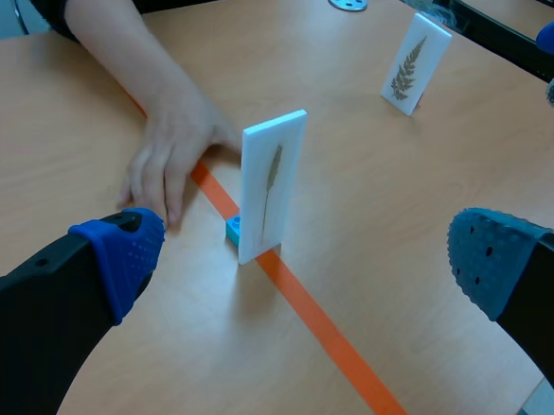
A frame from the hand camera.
The spot at pixel (299, 411) is at a depth of 26.2 cm.
The distance from the camera to the spot at pixel (441, 405) comes out to 27.6 cm.
The camera is separated from the spot at pixel (204, 324) by 29.1 cm.
The distance between the lens and the spot at pixel (448, 367) is 29.3 cm.
The distance from the camera to the spot at pixel (248, 377) comes out to 27.2 cm.
In this image, the depth of the spot at pixel (532, 180) is roughly 44.0 cm.
The spot at pixel (204, 324) and the spot at pixel (441, 405) are 18.9 cm apart.
